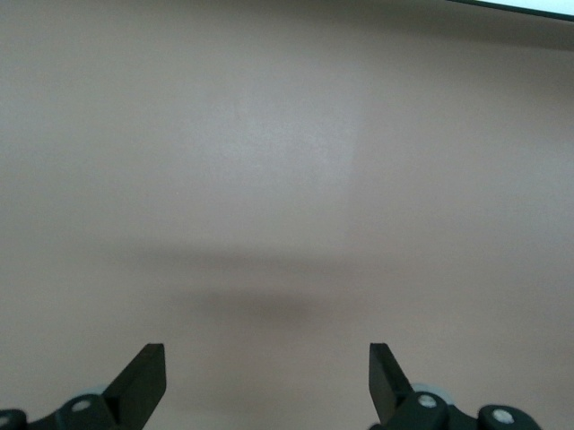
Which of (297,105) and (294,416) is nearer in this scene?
(297,105)

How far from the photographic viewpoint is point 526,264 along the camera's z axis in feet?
1.977

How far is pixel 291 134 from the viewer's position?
0.557m

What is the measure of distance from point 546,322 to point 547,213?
19.6 centimetres

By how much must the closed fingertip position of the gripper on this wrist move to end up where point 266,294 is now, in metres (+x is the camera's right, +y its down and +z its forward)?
(-0.028, 0.062, 0.409)

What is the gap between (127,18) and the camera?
0.527 metres

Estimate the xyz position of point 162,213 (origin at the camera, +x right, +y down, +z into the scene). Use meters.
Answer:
(-0.202, -0.008, 0.552)

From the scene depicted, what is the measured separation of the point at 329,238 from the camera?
57.4 cm

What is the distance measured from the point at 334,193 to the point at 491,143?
28.2cm

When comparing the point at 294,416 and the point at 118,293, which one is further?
the point at 294,416

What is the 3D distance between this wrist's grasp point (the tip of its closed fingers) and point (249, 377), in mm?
469

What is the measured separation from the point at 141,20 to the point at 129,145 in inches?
7.57

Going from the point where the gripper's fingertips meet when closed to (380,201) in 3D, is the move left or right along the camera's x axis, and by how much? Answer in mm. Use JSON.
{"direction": "right", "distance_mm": 161}

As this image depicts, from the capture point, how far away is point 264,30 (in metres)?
0.542

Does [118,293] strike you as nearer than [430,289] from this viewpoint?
Yes

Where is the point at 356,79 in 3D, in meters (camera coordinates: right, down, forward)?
(0.107, -0.225, 0.558)

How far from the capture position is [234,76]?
54.4cm

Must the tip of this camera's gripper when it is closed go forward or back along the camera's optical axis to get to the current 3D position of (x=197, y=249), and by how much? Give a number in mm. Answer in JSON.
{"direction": "forward", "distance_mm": 396}

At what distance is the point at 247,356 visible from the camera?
0.579m

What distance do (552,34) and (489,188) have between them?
0.895 ft

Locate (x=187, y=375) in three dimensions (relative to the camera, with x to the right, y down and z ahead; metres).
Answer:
(-0.169, 0.261, 0.574)

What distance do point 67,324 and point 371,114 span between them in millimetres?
598

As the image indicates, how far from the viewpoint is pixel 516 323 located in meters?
0.610

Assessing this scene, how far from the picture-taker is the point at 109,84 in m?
0.532

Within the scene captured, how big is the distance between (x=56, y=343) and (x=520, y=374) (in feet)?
2.615
